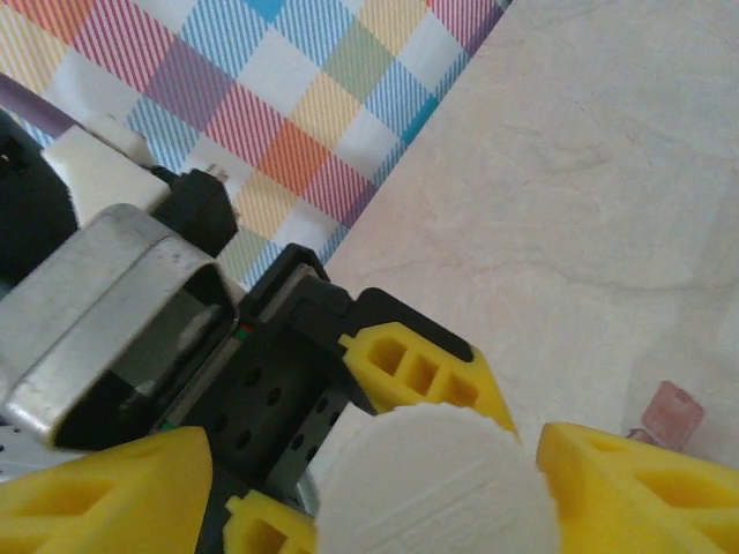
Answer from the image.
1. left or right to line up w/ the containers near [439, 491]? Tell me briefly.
Should be right.
